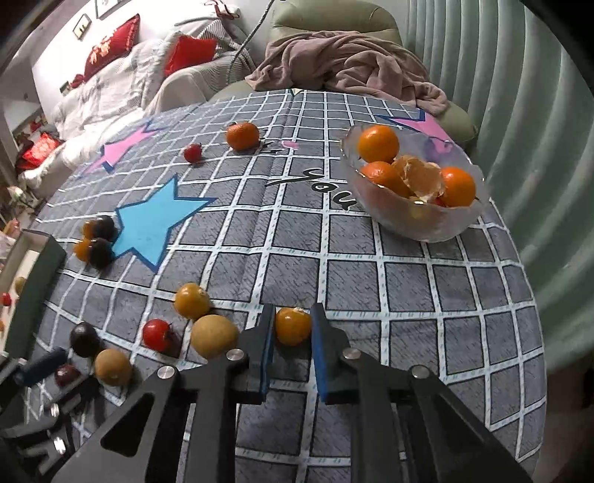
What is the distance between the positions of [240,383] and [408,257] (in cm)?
13.7

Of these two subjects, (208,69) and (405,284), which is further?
(208,69)

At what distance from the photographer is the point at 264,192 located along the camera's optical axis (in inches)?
7.75

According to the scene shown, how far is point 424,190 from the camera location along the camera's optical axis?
5.35 inches

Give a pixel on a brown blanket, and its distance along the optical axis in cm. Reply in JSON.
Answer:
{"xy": [349, 67], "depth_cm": 57.1}

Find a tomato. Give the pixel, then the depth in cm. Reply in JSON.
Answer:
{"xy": [193, 152], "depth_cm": 23.4}

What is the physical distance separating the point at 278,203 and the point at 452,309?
0.513ft

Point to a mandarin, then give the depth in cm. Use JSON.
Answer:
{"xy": [242, 136], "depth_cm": 23.0}

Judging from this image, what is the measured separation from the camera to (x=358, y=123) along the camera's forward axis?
290 millimetres

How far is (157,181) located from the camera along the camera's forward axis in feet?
0.75

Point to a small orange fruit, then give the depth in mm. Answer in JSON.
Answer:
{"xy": [293, 326], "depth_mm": 110}

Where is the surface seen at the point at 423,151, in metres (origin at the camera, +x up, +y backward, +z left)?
(0.095, -0.171, -0.122)

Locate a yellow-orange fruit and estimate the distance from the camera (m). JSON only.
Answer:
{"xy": [192, 300], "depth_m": 0.120}

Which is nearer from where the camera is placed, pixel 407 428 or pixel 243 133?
pixel 407 428

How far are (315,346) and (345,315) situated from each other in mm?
45

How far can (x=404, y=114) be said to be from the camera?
1.046 ft

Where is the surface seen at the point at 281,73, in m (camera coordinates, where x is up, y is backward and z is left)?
(0.614, -0.600, 0.035)

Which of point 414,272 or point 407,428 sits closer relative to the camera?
point 407,428

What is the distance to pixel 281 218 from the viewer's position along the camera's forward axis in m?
0.18

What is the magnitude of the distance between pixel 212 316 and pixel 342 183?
0.16 metres

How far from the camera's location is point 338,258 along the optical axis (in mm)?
152

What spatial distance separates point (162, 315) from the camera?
0.13 meters
